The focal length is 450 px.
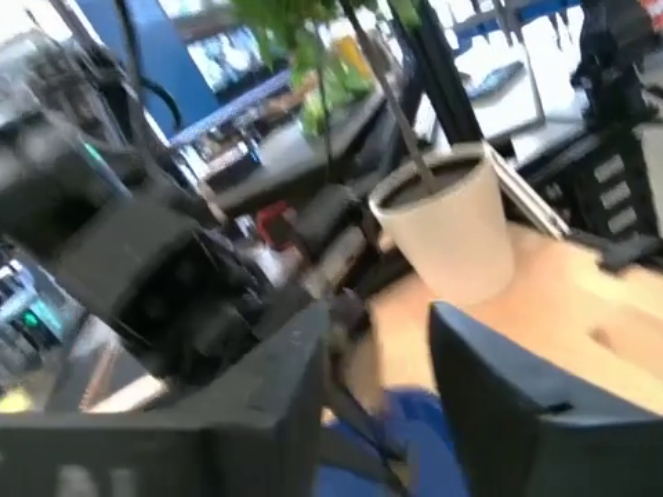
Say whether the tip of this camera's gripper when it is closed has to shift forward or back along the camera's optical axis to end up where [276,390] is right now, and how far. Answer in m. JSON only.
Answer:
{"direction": "back", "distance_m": 0.044}

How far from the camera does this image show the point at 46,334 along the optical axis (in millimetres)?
4480

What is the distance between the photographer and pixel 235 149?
1030mm

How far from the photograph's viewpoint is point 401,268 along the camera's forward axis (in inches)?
23.39

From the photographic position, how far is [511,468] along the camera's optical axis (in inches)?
2.58

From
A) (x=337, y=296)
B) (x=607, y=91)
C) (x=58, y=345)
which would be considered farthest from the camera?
(x=58, y=345)

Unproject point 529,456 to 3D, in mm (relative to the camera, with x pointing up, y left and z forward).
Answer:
(-28, -27, 60)

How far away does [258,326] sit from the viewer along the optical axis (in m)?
0.195

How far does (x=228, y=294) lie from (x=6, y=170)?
109 millimetres

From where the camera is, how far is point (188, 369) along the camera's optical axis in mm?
189

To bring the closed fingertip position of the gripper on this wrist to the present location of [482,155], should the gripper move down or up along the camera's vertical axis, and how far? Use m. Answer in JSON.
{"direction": "up", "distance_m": 0.114}

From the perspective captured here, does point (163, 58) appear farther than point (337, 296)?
Yes

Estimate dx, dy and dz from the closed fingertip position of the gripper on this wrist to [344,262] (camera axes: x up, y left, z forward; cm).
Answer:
(1.2, 0.4, 14.0)

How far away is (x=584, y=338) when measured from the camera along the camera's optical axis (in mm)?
367

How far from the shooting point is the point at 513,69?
950 millimetres

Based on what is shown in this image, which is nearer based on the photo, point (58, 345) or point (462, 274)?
point (462, 274)

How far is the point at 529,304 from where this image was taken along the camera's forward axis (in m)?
0.435

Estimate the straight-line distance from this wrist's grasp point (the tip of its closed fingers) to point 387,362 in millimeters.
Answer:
373

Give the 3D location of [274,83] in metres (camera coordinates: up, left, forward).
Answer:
(0.402, 0.140, 1.093)

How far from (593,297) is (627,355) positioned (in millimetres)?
78

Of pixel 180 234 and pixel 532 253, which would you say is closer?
pixel 180 234

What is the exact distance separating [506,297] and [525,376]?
422mm

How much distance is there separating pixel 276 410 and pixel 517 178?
54.2cm

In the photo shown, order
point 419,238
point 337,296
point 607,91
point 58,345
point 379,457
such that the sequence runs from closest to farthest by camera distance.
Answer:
point 379,457 → point 337,296 → point 419,238 → point 607,91 → point 58,345

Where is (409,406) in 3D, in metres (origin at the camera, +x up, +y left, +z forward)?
(-0.135, -0.066, 0.378)

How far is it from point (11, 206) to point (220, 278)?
0.095m
